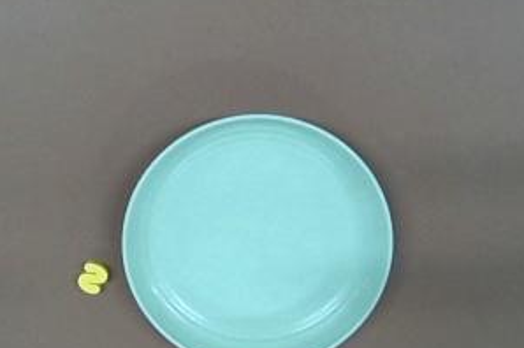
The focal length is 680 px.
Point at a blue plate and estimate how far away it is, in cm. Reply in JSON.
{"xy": [259, 227], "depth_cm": 51.7}
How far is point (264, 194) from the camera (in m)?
0.51
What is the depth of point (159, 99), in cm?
49.5
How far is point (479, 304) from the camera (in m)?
0.53
